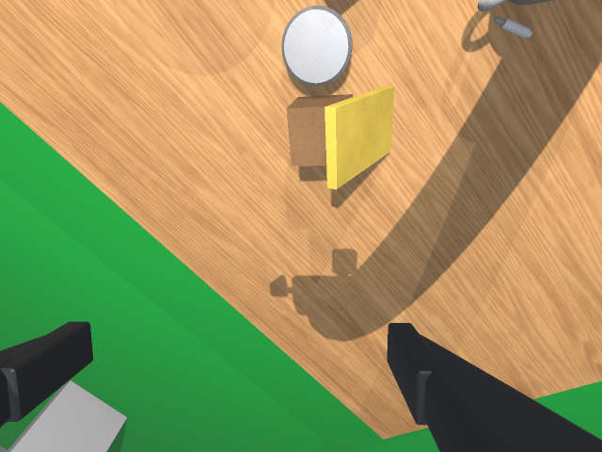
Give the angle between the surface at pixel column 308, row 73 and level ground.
around 0°
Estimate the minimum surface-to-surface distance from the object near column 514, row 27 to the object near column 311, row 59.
around 161 millimetres
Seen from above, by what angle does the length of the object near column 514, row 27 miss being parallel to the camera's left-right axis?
around 21°
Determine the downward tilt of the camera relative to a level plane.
around 59°
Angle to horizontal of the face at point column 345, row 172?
around 63°
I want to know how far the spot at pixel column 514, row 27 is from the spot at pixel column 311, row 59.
around 231 millimetres
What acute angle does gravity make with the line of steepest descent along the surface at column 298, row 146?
around 90°
